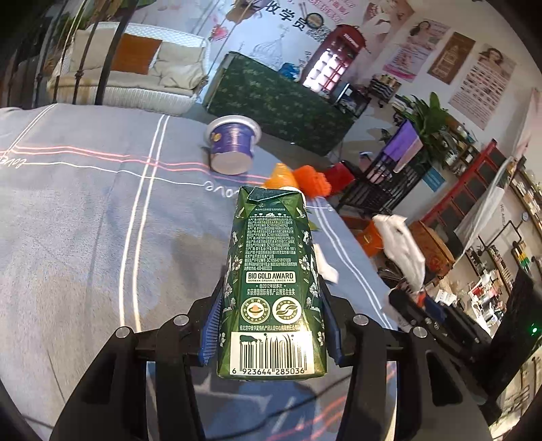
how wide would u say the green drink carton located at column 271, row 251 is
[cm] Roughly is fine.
5 centimeters
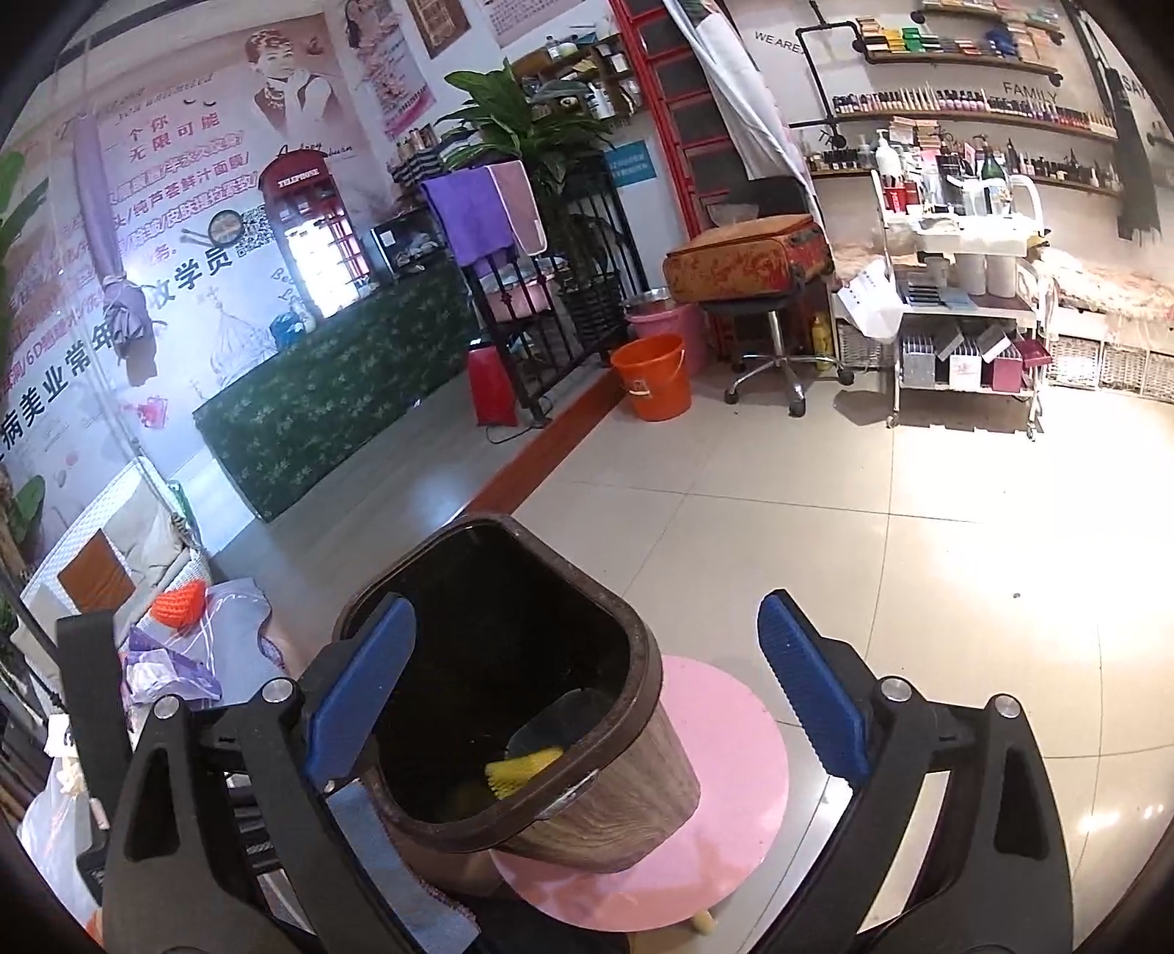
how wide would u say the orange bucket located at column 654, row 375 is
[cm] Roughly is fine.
25 centimeters
